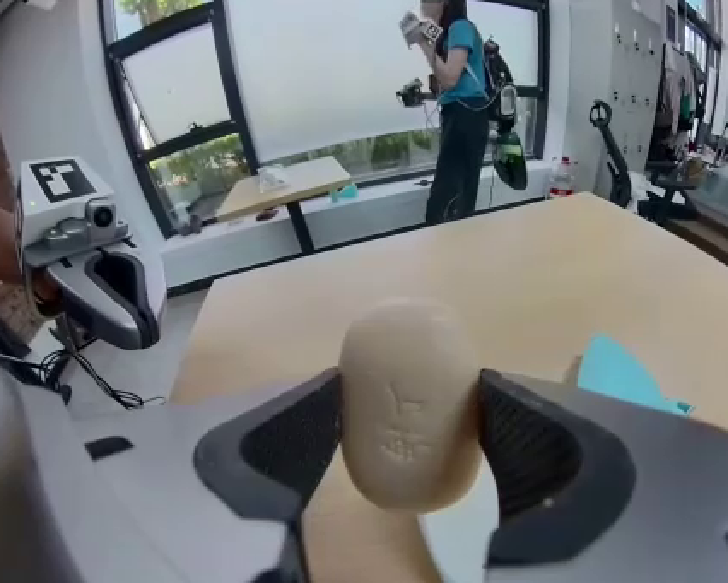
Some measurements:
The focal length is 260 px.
Of the two, the point at x=506, y=130 and the point at x=585, y=183, which is closest to the camera?
[a] the point at x=585, y=183 [b] the point at x=506, y=130
[b]
I'd like the distance from the camera to the point at x=299, y=29.
[a] 8.3 feet [b] 4.0 feet
[b]
Depth reading at the point at x=527, y=91?
[a] 5.2 feet [b] 3.3 feet [c] 8.2 feet
[a]
